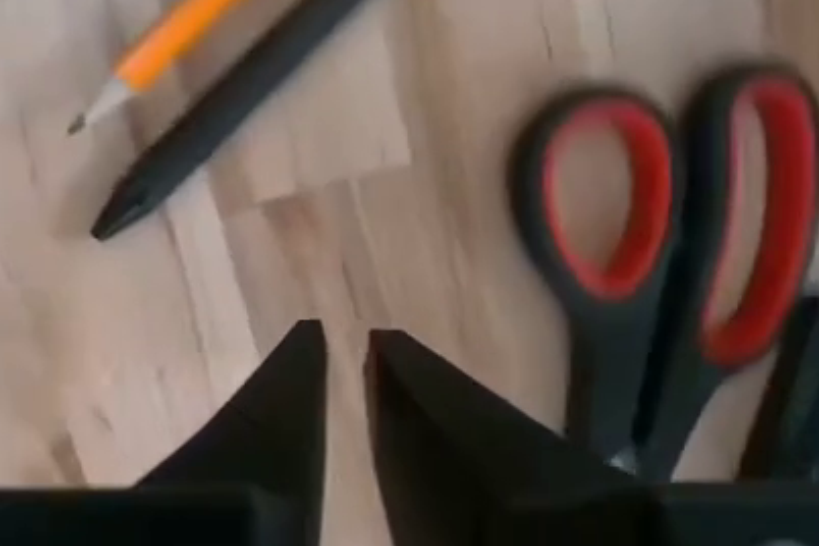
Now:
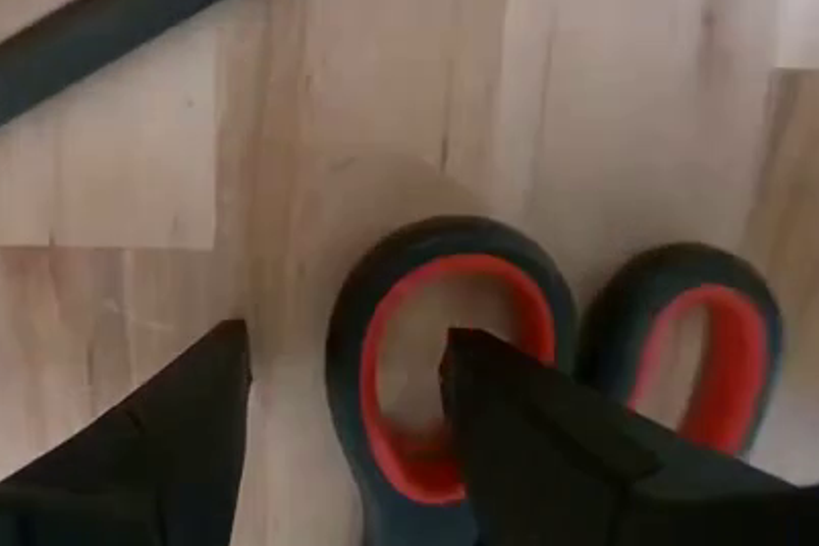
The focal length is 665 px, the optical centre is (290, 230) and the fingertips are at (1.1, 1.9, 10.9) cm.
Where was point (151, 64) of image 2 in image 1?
[338, 48]
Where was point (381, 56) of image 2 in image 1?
out of view
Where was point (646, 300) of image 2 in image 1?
[717, 105]
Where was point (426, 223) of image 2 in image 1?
[552, 102]
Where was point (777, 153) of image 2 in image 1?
out of view
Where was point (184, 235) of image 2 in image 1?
[389, 156]
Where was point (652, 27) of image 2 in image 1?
out of view
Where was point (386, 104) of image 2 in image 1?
[502, 28]
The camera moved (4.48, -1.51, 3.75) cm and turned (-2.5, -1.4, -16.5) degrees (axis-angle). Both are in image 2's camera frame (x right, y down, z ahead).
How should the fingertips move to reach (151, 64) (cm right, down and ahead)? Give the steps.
Same point in image 1: (338, 48)
Lens distortion: small
Without the rotation = (338, 48) rotated by (2.5, 1.4, 16.5) degrees = (410, 40)
Shift in x = 410 - 151 = 259 px
Pixels from centre = 410 - 290 = 120 px
Depth = (focal length * move right - pixels from centre * move ahead) / shift = (665 * 4.48 - 120 * 3.75) / 259 = (2979.2 - 450) / 259 = 2529.2 / 259 = 9.8 cm
Right of the camera = (x - centre x) * depth / focal length = (151 - 290) * 9.8 / 665 = -2.0 cm
Down from the camera = (y - centre y) * depth / focal length = (64 - 230) * 9.8 / 665 = -2.4 cm
From the fingertips = (right, down, depth) - fingertips = (-2.0, -2.4, 9.8) - (1.1, 1.9, 10.9) = (-3.1, -4.3, -1.1) cm
Would the fingertips close on that exact spot? no
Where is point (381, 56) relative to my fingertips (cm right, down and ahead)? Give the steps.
Same point in image 1: out of view, so can't triangulate
Depth by eye: about 9.7 cm
Right of the camera = (x - centre x) * depth / focal length = (381 - 290) * 9.7 / 665 = 1.3 cm
Down from the camera = (y - centre y) * depth / focal length = (56 - 230) * 9.7 / 665 = -2.5 cm
From the fingertips = (right, down, depth) - fingertips = (1.3, -2.5, 9.7) - (1.1, 1.9, 10.9) = (0.2, -4.4, -1.2) cm
Would the fingertips close on that exact spot? no
